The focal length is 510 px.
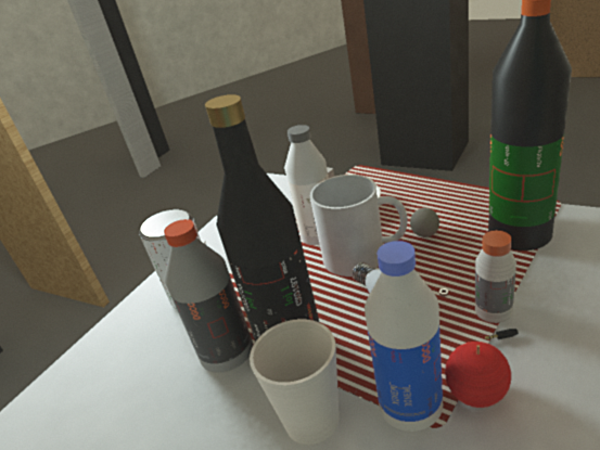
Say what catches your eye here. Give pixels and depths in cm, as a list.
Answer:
- bottle [205,299]: 53.9 cm
- mug [350,225]: 64.9 cm

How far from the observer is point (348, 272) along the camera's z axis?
69.2 cm

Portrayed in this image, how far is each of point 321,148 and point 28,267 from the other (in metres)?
1.509

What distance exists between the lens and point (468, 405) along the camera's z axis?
475mm

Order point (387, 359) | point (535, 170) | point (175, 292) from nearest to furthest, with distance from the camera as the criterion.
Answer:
point (387, 359)
point (175, 292)
point (535, 170)

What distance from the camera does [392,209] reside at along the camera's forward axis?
814mm

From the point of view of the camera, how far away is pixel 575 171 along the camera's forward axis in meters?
2.190

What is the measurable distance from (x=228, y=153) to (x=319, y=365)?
0.737 ft

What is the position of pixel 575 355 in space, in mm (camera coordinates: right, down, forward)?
(292, 138, 514)

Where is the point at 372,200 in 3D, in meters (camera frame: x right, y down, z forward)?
(0.093, -0.032, 0.650)

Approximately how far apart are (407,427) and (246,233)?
0.239 metres

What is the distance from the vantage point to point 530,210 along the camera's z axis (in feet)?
2.074

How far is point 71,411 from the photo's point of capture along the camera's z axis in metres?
0.596

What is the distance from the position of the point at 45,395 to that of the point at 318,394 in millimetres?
359

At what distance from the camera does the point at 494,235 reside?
0.539 metres

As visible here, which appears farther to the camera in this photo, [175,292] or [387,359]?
[175,292]

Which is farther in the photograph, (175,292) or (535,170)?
(535,170)

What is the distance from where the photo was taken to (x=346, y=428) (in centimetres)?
50.1
